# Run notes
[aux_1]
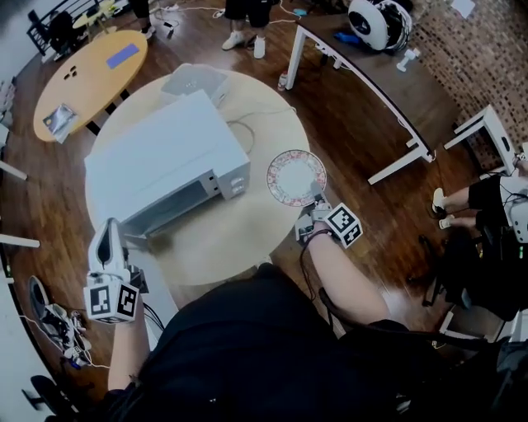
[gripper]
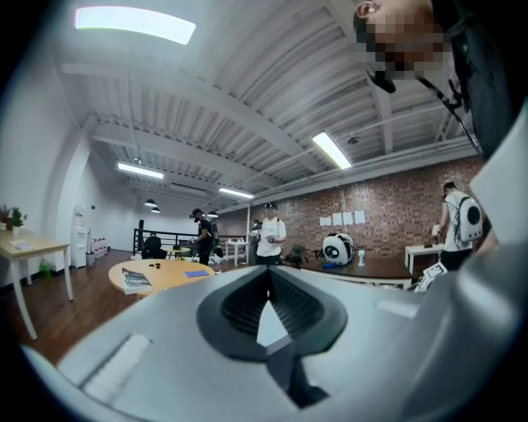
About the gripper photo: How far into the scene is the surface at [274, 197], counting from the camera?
4.36m or so.
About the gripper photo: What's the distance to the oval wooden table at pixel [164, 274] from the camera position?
Its depth is about 0.80m.
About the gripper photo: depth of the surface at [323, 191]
Roughly 3.13m.
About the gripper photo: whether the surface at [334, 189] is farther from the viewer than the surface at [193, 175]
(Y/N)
N
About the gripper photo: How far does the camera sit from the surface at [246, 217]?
Looks like 4.62m.
